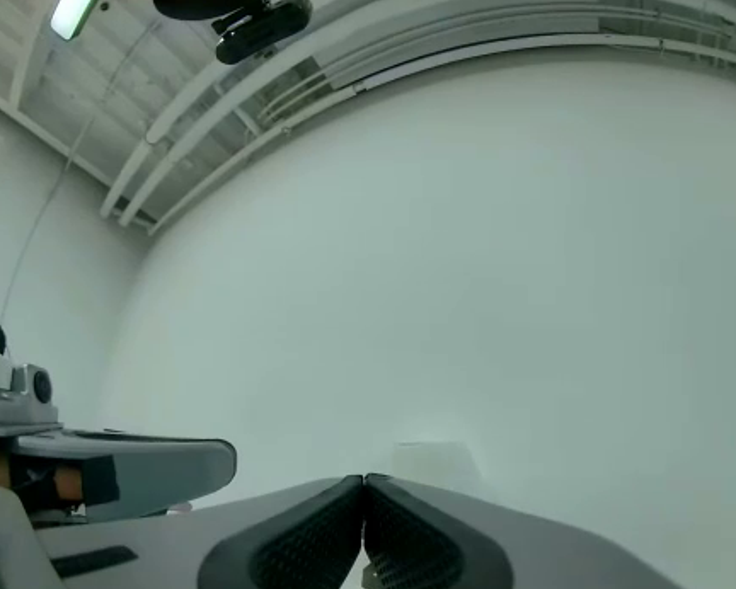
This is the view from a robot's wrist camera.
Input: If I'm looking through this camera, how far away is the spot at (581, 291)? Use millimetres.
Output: Somewhere near 315 millimetres.
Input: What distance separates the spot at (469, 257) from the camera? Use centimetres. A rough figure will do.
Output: Estimated at 42 centimetres.
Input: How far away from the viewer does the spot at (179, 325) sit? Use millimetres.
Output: 783 millimetres.
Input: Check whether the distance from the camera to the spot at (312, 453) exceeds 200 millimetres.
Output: Yes.
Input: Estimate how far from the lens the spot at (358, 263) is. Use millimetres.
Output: Roughly 527 millimetres.
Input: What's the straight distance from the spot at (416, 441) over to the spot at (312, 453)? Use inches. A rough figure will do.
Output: My estimate is 7 inches.
